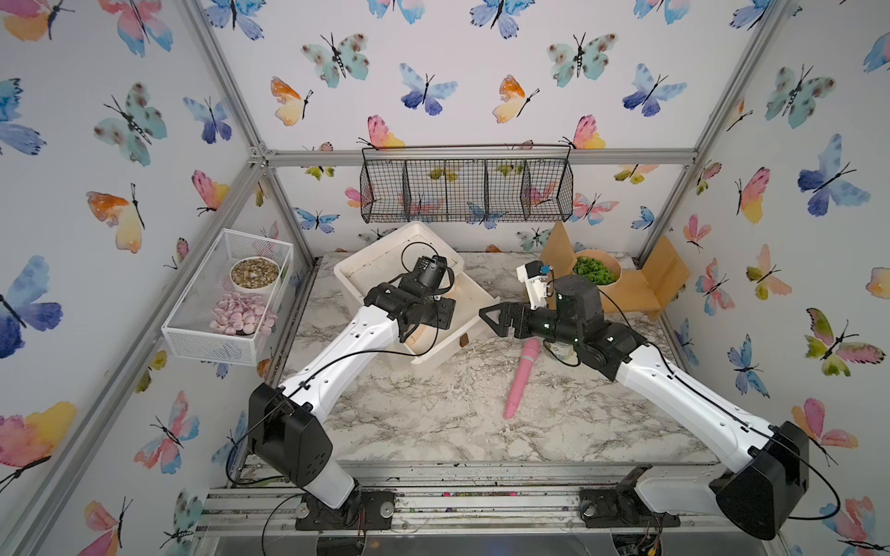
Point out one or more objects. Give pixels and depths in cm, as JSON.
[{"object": "pink toy microphone", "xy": [532, 346], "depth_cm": 96.2}, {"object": "peach pot green plant", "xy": [600, 265], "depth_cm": 94.1}, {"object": "wooden shelf stand", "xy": [640, 287], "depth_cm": 106.5}, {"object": "pink flower petals pile", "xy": [250, 316], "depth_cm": 64.5}, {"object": "white bowl of seeds", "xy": [257, 274], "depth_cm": 73.5}]
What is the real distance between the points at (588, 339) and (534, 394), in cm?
39.5
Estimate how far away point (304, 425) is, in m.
0.41
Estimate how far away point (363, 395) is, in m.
0.92
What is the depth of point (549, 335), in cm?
63.2
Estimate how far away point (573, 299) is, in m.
0.56
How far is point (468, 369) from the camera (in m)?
0.97
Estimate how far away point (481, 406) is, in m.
0.90
